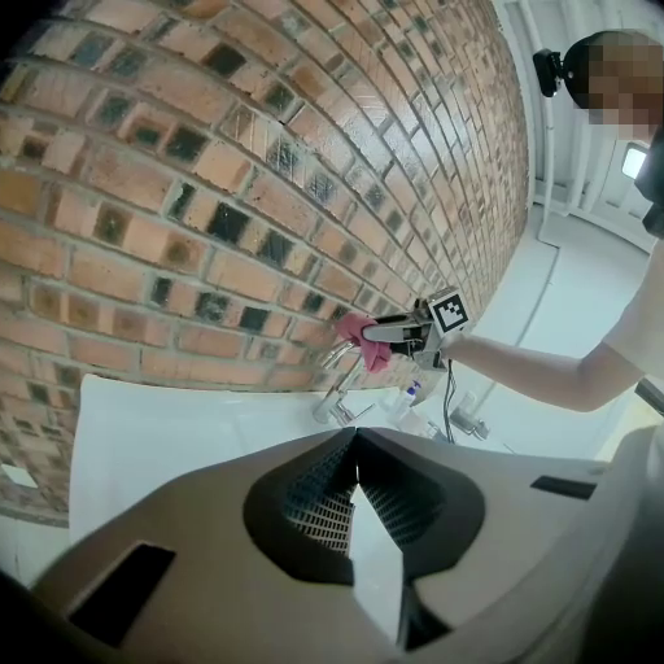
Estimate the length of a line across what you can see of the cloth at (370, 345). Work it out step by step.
Physical size ≈ 13.1 cm
Edge pixels: (346, 314), (387, 366)
Size in the image = √((387 - 346)² + (366 - 314)²) = 66 px
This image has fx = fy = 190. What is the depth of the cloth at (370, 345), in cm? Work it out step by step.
Distance from the camera = focal length · physical size / size in the image = 190 · 13.1 / 66 = 37.7 cm
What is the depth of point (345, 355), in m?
0.54
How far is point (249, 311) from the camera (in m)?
0.30
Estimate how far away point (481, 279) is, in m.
1.04
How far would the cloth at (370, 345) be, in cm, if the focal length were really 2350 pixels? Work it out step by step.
Distance from the camera = focal length · physical size / size in the image = 2350 · 13.1 / 66 = 466.4 cm
